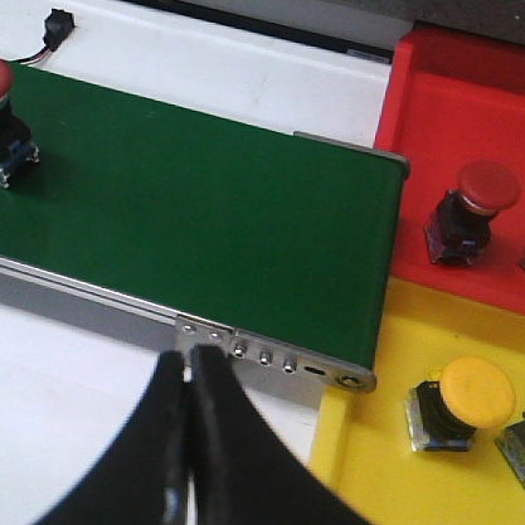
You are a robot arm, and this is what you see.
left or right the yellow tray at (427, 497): right
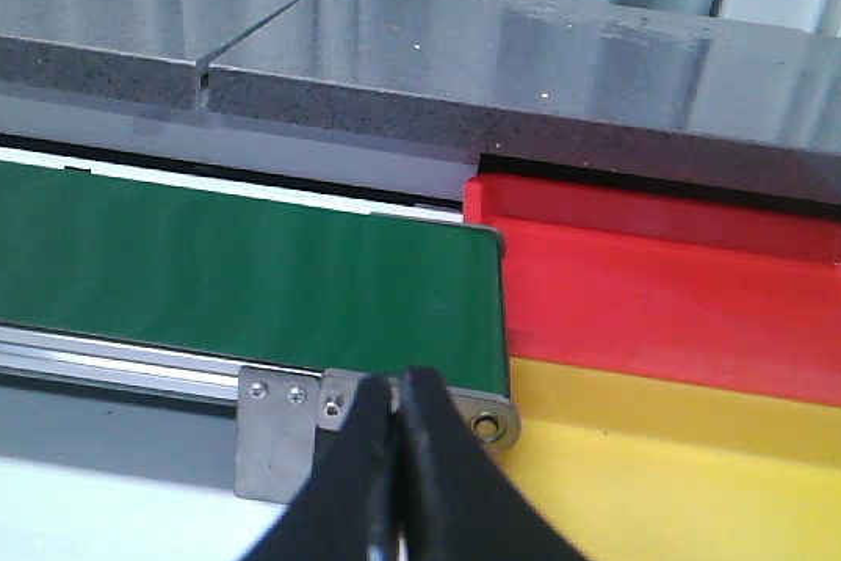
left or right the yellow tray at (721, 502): right
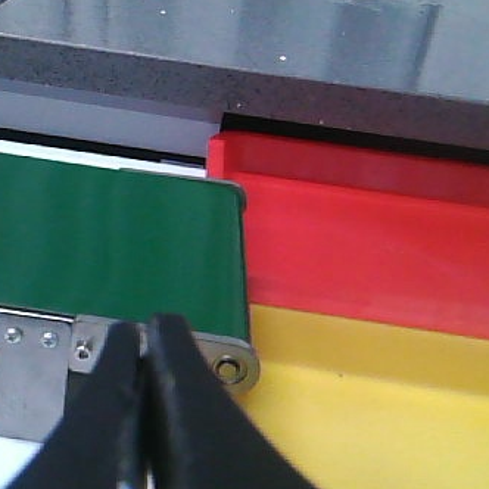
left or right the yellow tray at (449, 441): right
